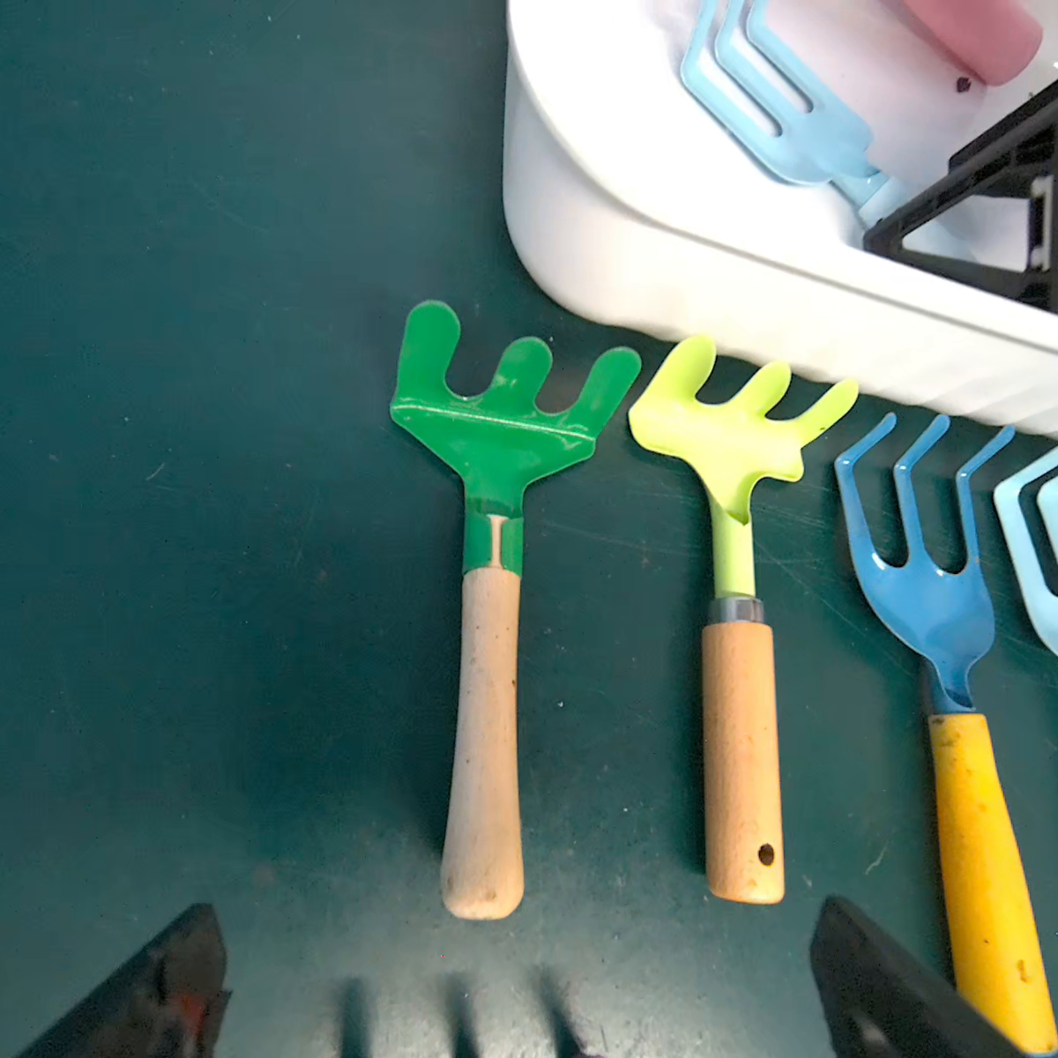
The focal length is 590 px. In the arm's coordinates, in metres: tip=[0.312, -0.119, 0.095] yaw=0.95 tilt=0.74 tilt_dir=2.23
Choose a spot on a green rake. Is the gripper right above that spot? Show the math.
Green rake: pixel (488, 459)
Spot straight below the gripper: (460, 817)
Error right in the image ≈ 0.009 m
Error up in the image ≈ 0.099 m
Image right, in the arm's axes = (cos(yaw), sin(yaw)) = (cos(0.95), sin(0.95)) = (0.582, 0.813)
Image up, in the arm's axes = (-sin(yaw), cos(yaw)) = (-0.813, 0.582)
Move = error right * image right + error up * image up = 0.009 * (0.582, 0.813) + 0.099 * (-0.813, 0.582) = (-0.075, 0.065) m
Target = tip + move = (0.312, -0.119) + (-0.075, 0.065) = (0.237, -0.054) m
Distance to move = sqrt((-0.075)^2 + 0.065^2) = 0.099 m
Lined up (within 0.02 m)? 0.099 >= 0.02, so no
